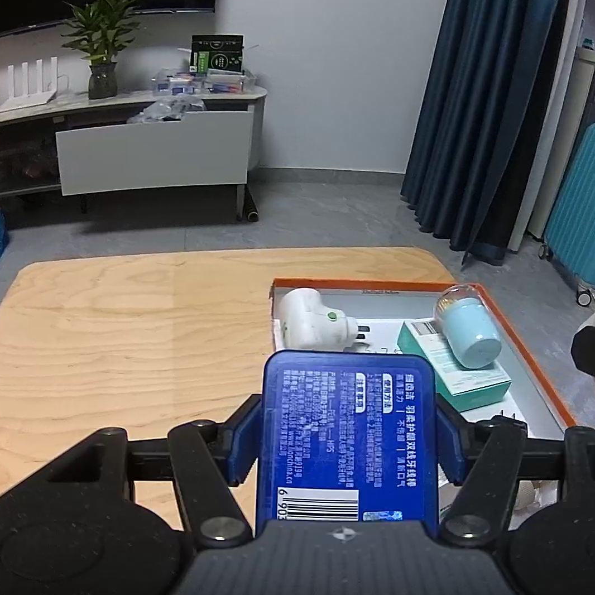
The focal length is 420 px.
A hand reaching in from which edge of the photo is more likely to knock the light-blue jar, left or right? right
After a horizontal flip (left swapped with right), which half of the image would the light-blue jar be in, left or right? left
